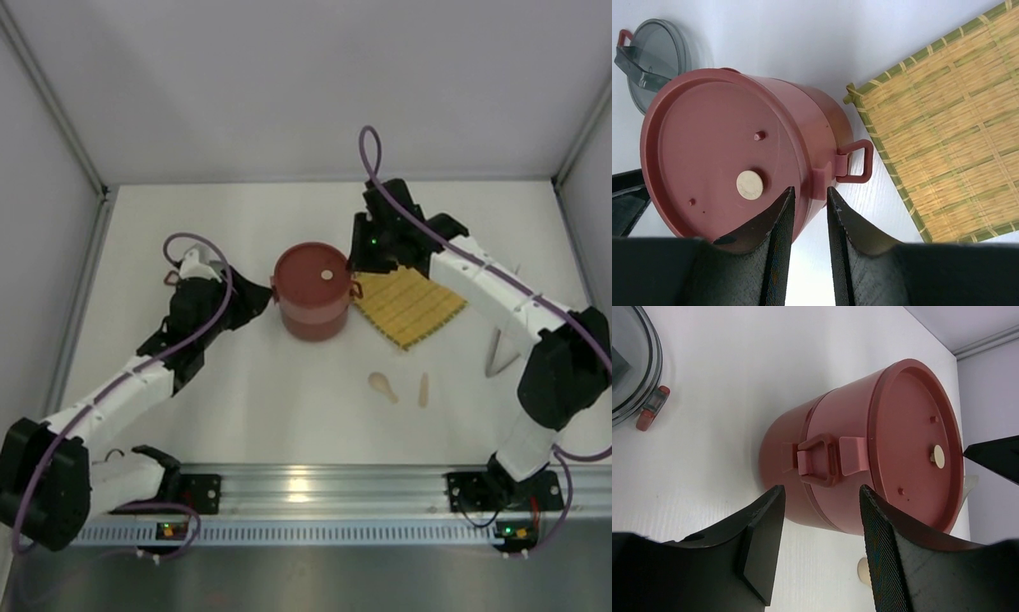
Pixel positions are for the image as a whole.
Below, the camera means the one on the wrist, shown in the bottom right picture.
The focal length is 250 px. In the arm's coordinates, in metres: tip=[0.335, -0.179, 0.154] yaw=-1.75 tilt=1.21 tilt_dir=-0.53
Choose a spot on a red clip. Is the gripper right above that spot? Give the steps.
Red clip: at (646, 420)
Spot straight below the gripper: (727, 498)
Gap right in the picture ~ -0.080 m
Gap up in the picture ~ 0.057 m
Picture right, in the arm's axes = (cos(yaw), sin(yaw)) = (cos(-1.75), sin(-1.75)) = (-0.178, -0.984)
Picture up, in the arm's axes = (-sin(yaw), cos(yaw)) = (0.984, -0.178)
Move = gap right * picture right + gap up * picture up = -0.080 * (-0.178, -0.984) + 0.057 * (0.984, -0.178) = (0.070, 0.069) m
New position = tip + move = (0.335, -0.179) + (0.070, 0.069) = (0.405, -0.110) m
Length of the move = sqrt(0.070**2 + 0.069**2) = 0.098 m
Lined up (within 0.02 m)? 0.098 >= 0.02, so no
